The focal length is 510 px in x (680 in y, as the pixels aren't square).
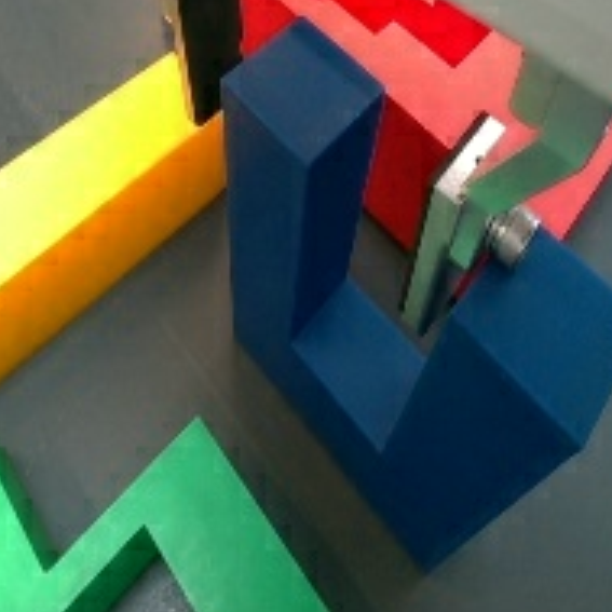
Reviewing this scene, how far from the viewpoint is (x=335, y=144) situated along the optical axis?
122mm

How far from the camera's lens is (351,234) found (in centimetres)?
16.4

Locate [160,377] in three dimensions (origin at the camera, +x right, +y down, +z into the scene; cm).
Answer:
(-5.8, 2.1, 19.8)

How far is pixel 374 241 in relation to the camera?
23.4 cm

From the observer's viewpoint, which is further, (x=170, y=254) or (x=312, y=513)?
(x=170, y=254)

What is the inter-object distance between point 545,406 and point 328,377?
0.080 m

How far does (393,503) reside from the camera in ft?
0.554

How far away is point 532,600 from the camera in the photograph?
0.587 feet

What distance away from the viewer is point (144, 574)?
0.168 m

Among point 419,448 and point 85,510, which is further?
point 85,510

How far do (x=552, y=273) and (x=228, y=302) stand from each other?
0.135 meters

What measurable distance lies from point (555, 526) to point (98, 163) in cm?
19.9

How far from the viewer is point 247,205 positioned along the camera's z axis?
5.75 inches

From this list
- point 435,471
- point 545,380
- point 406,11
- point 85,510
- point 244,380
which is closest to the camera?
point 545,380

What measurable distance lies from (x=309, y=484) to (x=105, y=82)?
7.42 inches

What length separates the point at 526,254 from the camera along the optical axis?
112mm

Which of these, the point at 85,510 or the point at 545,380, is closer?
the point at 545,380

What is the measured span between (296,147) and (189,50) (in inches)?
1.67

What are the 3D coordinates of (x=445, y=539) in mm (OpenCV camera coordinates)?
(41, 52, 153)

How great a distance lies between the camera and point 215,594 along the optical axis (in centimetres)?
14.2

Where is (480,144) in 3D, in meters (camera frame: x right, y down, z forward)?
(0.039, -0.027, 0.113)

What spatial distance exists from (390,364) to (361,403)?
15mm

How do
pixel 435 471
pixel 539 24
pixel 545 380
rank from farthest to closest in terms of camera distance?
pixel 435 471 > pixel 545 380 > pixel 539 24
